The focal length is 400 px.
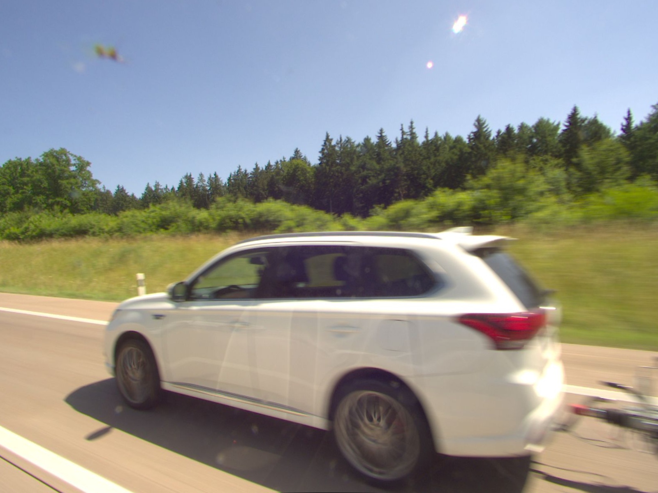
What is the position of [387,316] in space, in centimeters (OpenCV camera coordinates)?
(38, 44, 260)

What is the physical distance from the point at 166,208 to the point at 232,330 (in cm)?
3240

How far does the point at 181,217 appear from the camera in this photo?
31.1 meters

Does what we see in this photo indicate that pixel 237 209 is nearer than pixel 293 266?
No

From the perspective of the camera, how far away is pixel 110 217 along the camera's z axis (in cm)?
3980

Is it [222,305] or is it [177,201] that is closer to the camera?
[222,305]

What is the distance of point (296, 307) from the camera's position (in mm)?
3046

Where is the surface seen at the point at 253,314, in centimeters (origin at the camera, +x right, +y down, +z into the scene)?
(-61, 53, 322)

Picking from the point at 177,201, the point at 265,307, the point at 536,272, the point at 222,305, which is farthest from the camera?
the point at 177,201

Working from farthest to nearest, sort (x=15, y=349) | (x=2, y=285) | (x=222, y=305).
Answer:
1. (x=2, y=285)
2. (x=15, y=349)
3. (x=222, y=305)

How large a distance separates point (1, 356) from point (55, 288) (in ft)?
46.7

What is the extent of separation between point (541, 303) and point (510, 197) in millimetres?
20001

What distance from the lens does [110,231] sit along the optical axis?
33943mm

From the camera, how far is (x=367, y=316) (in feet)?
8.79

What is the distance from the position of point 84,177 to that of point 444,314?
303ft

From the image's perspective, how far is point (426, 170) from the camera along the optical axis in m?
77.7

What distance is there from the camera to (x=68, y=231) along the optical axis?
3776cm

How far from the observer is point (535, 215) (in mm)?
20462

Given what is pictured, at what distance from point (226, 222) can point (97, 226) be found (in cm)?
1627

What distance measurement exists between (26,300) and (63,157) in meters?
77.8

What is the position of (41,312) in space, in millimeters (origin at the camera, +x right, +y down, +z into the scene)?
(-8093, 1797, 11248)

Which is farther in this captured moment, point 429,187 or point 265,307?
point 429,187

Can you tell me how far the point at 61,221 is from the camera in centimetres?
3881
